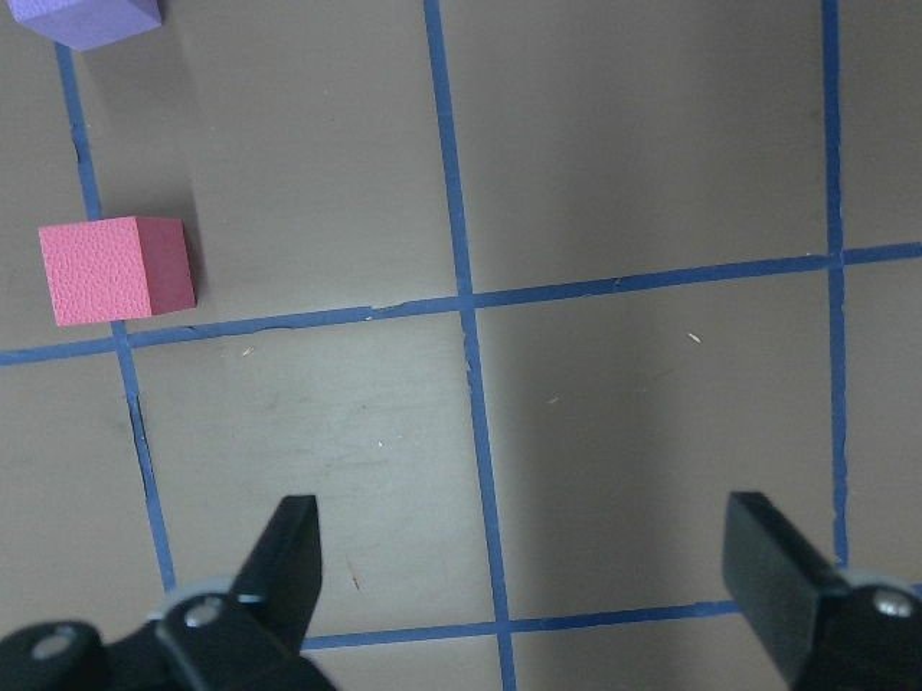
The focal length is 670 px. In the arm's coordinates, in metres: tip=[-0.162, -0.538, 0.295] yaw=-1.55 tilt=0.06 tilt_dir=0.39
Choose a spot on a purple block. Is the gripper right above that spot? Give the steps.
Purple block: pixel (84, 25)
Going straight down, the gripper lands at: (511, 336)
Offset right in the picture ≈ -0.248 m
Offset up in the picture ≈ 0.194 m
Picture right, in the arm's axes = (cos(yaw), sin(yaw)) = (cos(-1.55), sin(-1.55)) = (0.021, -1.000)
Picture up, in the arm's axes = (-sin(yaw), cos(yaw)) = (1.000, 0.021)
Move = offset right * picture right + offset up * picture up = -0.248 * (0.021, -1.000) + 0.194 * (1.000, 0.021) = (0.189, 0.252) m
New position = tip + move = (-0.162, -0.538) + (0.189, 0.252) = (0.027, -0.286) m
Length of the move = sqrt(0.189^2 + 0.252^2) = 0.315 m
Lined up (within 0.02 m)? 0.315 >= 0.02, so no
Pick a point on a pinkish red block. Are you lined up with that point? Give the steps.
Pinkish red block: pixel (113, 269)
Going straight down, the gripper lands at: (511, 336)
Offset right in the picture ≈ -0.231 m
Offset up in the picture ≈ 0.051 m
Picture right, in the arm's axes = (cos(yaw), sin(yaw)) = (cos(-1.55), sin(-1.55)) = (0.021, -1.000)
Picture up, in the arm's axes = (-sin(yaw), cos(yaw)) = (1.000, 0.021)
Move = offset right * picture right + offset up * picture up = -0.231 * (0.021, -1.000) + 0.051 * (1.000, 0.021) = (0.046, 0.232) m
New position = tip + move = (-0.162, -0.538) + (0.046, 0.232) = (-0.116, -0.306) m
Length of the move = sqrt(0.046^2 + 0.232^2) = 0.237 m
Lined up (within 0.02 m)? 0.237 >= 0.02, so no
